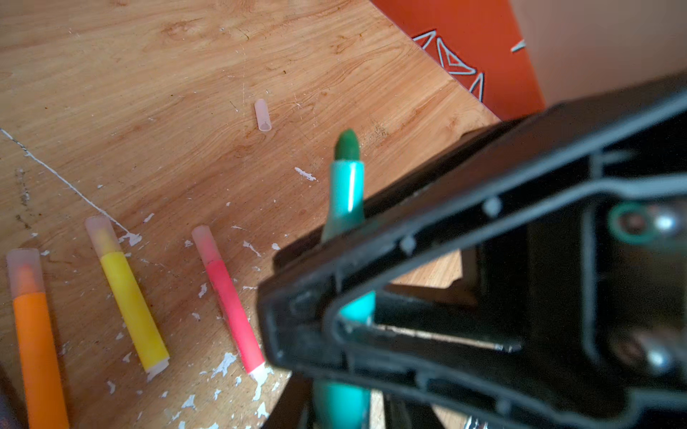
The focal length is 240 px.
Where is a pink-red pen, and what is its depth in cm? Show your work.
Pixel: (220, 279)
Endpoints: (199, 226), (256, 369)
Span in the image = sqrt((256 - 199)^2 + (369 - 226)^2) = 154 px
True span ≈ 13.2 cm
Distance = focal length * true span / span in the image = 240 * 13.2 / 154 = 20.6 cm
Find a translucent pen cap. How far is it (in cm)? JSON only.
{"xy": [98, 225], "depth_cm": 20.8}
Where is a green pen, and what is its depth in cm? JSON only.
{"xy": [342, 401], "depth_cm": 6.3}
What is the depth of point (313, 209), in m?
0.28
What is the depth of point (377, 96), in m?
0.39
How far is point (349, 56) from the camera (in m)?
0.41
